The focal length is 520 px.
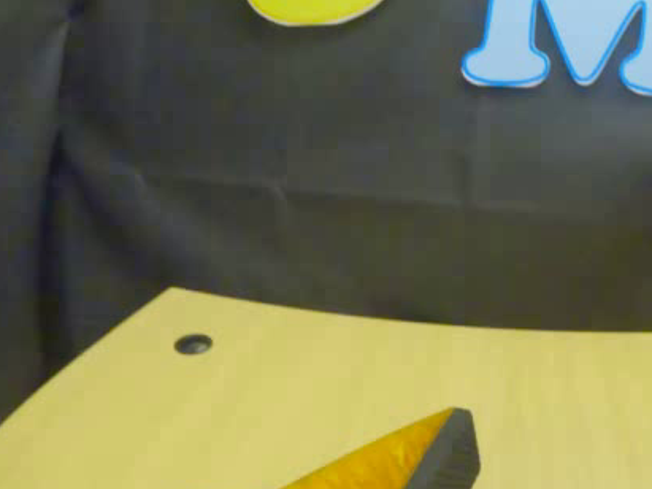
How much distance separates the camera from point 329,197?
775 millimetres

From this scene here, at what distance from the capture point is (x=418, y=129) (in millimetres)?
683

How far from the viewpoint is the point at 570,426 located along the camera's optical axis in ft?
1.579

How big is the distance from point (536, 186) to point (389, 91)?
0.258 m

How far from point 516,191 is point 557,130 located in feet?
0.365

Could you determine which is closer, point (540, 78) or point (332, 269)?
point (540, 78)

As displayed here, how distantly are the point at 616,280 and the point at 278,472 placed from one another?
0.544 m

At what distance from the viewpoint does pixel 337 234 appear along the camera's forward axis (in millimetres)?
790

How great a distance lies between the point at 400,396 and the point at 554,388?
0.619 ft

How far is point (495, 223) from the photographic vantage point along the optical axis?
682 millimetres

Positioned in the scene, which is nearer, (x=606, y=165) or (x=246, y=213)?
(x=606, y=165)

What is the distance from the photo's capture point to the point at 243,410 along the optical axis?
57.9 centimetres

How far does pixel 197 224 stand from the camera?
0.900 meters

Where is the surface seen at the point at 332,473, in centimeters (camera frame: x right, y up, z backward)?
(-0.5, -6.2, -11.6)

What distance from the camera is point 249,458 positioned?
499 mm

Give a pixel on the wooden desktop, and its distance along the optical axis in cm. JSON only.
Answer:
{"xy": [560, 380], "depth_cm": 56.7}

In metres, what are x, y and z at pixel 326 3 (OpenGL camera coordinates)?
(-0.034, 0.384, -0.681)
